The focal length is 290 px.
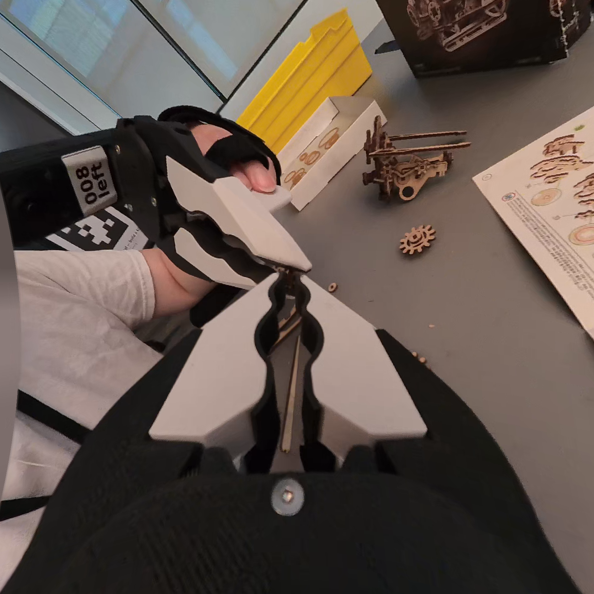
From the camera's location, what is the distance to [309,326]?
100mm

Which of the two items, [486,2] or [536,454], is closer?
[536,454]

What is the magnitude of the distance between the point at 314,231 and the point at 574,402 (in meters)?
0.297

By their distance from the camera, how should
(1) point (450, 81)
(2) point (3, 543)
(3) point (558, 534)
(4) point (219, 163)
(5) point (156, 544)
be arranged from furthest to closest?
1. (1) point (450, 81)
2. (2) point (3, 543)
3. (4) point (219, 163)
4. (3) point (558, 534)
5. (5) point (156, 544)

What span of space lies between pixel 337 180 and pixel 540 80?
21.8 centimetres

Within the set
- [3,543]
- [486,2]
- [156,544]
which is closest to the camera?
[156,544]

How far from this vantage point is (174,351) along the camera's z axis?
3.38 inches

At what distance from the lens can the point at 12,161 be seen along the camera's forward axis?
5.78 inches

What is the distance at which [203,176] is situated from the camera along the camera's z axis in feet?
0.481

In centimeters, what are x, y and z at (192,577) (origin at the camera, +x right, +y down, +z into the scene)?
(-1.5, 4.1, 4.1)

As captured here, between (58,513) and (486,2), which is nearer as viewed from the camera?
(58,513)

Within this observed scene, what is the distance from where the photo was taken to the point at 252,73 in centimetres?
243.9

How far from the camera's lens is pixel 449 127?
11.69 inches

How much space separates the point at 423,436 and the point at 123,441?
0.066m

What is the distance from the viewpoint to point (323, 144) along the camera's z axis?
1.638 ft

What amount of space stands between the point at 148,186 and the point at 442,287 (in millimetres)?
211

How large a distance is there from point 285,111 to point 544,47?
1.219 ft

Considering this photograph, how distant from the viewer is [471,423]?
0.220ft

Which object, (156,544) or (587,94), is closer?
(156,544)

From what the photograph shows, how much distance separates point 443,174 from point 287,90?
14.53 inches

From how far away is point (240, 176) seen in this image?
17.4cm

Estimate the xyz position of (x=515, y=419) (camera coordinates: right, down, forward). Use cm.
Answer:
(11.0, 6.1, 14.6)

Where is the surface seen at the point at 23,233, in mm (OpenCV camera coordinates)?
(-152, -35, 157)
